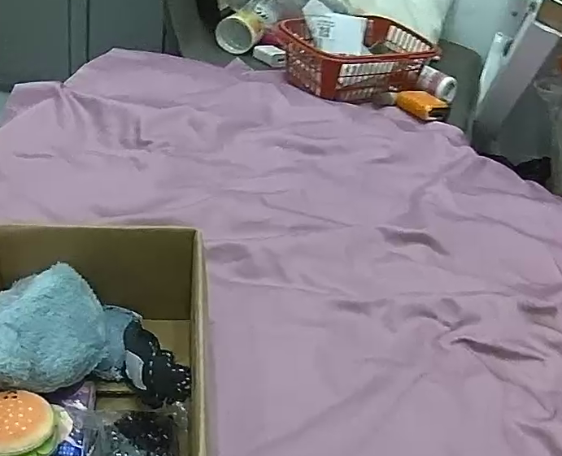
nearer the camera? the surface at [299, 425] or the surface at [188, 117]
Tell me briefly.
Looks like the surface at [299, 425].
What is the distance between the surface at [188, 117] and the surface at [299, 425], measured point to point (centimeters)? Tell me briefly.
My estimate is 36.1 centimeters.
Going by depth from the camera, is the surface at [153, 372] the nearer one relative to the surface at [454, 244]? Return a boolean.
true
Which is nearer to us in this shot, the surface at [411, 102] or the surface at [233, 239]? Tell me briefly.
The surface at [233, 239] is closer to the camera.
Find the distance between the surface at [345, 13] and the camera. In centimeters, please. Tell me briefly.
About 85.9 centimeters.
